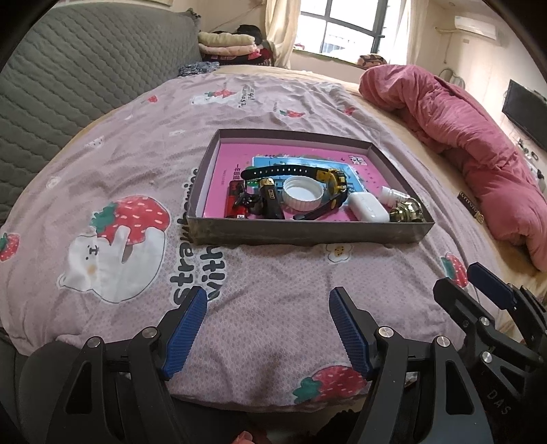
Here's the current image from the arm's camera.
Measured from the camera, pixel column 323, row 275 is 0.206 m away.
The camera sees pixel column 341, row 346 at a depth of 0.162 m.
The distance from the camera to pixel column 422, row 179 is 0.362 m.
Pixel column 169, row 102 appears at a camera distance of 0.511 m.
The camera sees pixel column 190, row 84 at a depth of 0.651 m.
Pixel column 410, row 343 lies at roughly 0.066 m from the camera.
Measured in 3D, the distance from pixel column 190, row 84 to pixel column 341, row 346 is 0.942 m.
Pixel column 296, row 105 lies at roughly 0.558 m from the camera.
